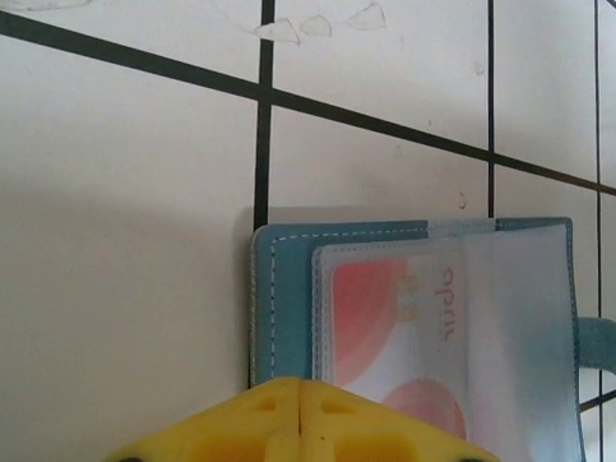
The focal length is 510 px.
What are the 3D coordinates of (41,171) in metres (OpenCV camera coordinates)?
(-0.045, -0.010, 0.083)

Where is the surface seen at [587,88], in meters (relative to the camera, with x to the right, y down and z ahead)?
(0.132, -0.067, 0.241)

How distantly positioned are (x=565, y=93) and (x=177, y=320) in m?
0.202

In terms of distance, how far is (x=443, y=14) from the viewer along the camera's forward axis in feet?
0.534

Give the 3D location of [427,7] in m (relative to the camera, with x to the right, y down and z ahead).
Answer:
(0.037, -0.070, 0.158)

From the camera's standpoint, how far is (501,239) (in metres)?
0.165

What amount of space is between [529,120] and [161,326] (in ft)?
0.549

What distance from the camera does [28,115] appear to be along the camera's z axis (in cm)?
8.2

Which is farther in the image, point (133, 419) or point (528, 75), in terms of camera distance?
point (528, 75)

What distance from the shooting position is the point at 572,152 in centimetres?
22.7

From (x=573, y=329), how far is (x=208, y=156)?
16.5cm

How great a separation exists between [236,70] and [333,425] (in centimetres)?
7.5

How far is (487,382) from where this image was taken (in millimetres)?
157

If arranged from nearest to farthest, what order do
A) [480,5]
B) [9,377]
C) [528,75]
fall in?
[9,377] → [480,5] → [528,75]

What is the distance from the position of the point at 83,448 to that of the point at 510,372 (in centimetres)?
13.2

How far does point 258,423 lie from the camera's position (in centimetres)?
7.4

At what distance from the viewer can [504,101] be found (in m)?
0.188

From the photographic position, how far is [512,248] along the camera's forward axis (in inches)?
6.65

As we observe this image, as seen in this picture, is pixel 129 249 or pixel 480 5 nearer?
pixel 129 249

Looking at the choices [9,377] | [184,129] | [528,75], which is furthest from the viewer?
[528,75]

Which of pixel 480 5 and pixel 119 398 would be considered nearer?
pixel 119 398

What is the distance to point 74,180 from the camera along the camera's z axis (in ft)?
0.284

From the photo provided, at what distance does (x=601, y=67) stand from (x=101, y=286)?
262 millimetres
